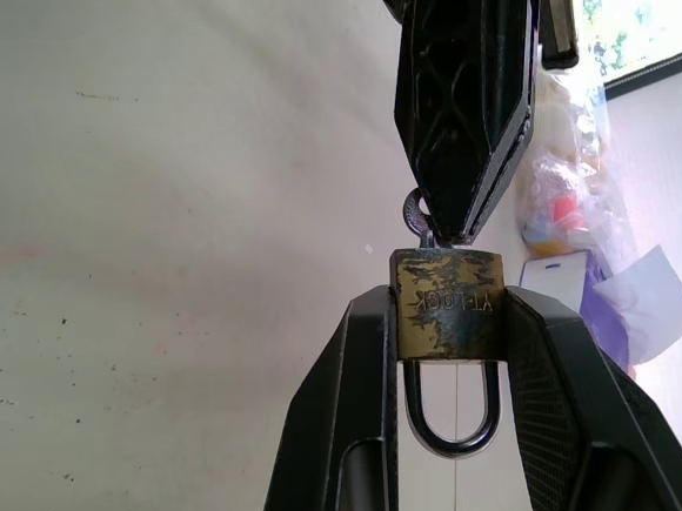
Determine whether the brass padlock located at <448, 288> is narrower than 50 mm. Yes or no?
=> yes
